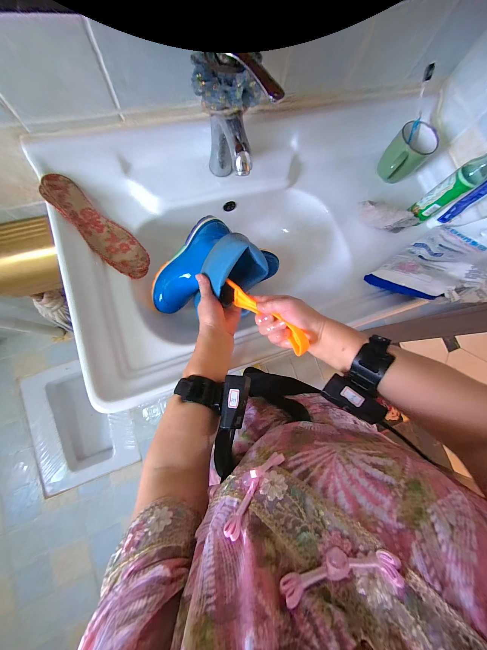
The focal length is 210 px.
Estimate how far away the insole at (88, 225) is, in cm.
40.8
